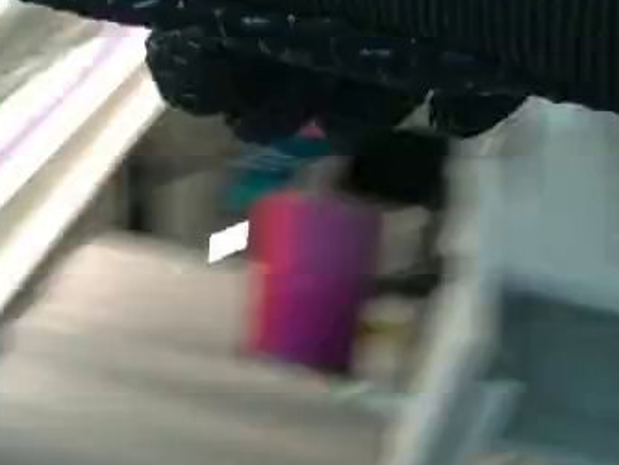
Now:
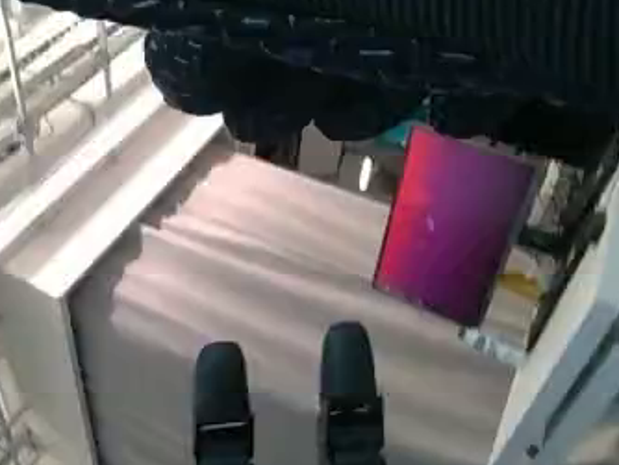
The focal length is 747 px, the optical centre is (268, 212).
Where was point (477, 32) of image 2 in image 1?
on the gripper
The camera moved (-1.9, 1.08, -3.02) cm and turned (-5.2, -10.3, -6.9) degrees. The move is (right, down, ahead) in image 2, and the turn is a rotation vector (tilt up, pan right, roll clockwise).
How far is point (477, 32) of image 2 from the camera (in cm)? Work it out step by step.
Match in image 1: it moves with the camera, so can't triangulate
Estimated depth ≈ 6.6 cm
